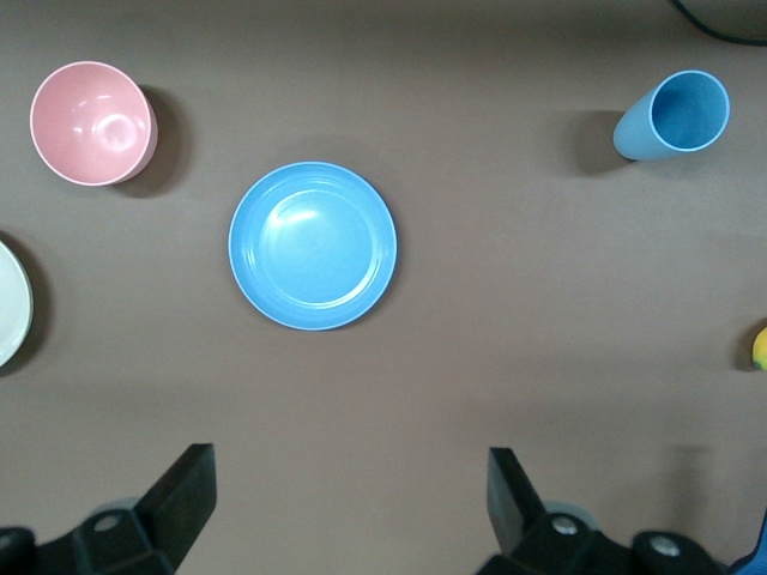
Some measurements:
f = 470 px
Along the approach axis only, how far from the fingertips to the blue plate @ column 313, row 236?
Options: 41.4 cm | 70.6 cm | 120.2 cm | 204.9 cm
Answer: 41.4 cm
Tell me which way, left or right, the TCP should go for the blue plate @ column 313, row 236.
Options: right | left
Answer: left
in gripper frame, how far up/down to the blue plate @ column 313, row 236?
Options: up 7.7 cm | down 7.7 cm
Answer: up 7.7 cm
